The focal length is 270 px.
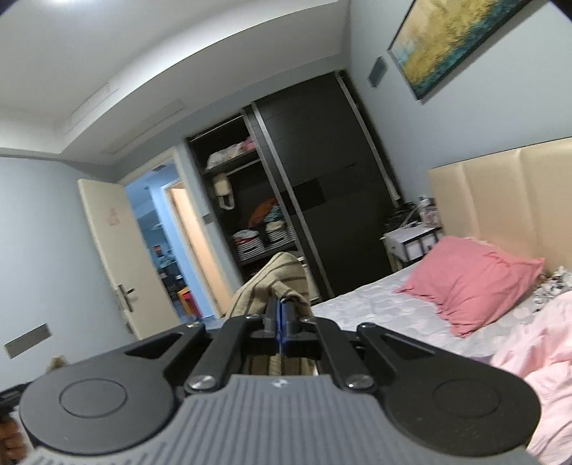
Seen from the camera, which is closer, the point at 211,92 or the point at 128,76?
the point at 128,76

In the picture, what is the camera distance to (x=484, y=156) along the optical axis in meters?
0.887

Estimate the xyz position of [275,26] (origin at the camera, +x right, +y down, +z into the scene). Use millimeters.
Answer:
(-64, -1563, 1490)

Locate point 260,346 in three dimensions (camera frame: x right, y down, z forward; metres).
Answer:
(-0.008, 0.037, 0.090)

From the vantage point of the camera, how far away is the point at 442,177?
1.345 meters

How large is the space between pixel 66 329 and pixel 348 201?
257.9cm

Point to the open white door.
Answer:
(118,258)

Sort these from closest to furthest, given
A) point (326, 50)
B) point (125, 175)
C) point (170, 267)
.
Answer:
point (326, 50), point (125, 175), point (170, 267)

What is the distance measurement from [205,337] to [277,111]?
2651mm

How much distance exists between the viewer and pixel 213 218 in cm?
254.4

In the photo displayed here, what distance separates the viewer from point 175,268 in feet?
12.954

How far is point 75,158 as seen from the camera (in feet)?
6.395

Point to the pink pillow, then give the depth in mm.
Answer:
[471,279], 819 mm

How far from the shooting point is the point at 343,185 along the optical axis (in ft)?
7.942

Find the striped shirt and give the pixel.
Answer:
(275, 277)

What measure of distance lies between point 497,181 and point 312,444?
4.076ft

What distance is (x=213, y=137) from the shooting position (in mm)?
2625

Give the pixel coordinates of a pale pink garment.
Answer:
(543, 353)

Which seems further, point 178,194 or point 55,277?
point 178,194

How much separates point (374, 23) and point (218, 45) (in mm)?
1094

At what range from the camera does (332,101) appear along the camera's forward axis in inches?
92.06
